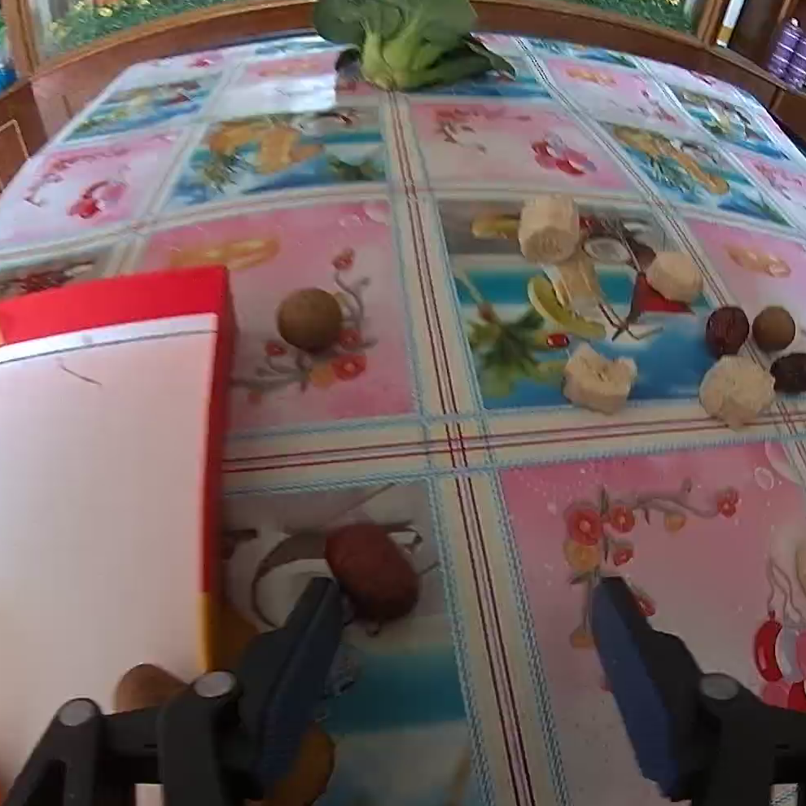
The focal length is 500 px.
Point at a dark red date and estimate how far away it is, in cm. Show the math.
Pixel: (371, 573)
Opposite edges: (347, 525), (401, 618)
Apparent size = sqrt((401 - 347)^2 + (618 - 525)^2) = 108 px
True size: about 2.8 cm
Depth = focal length * true size / apparent size = 500 * 2.8 / 108 = 13.0 cm
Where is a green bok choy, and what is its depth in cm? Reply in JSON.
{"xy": [412, 40], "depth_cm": 27.0}
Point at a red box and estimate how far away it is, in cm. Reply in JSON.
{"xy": [217, 381], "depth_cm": 13.4}
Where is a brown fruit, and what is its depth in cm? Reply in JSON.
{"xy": [143, 686], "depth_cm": 8.9}
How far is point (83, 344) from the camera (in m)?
0.149
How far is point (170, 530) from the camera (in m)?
0.126
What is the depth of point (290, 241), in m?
0.199
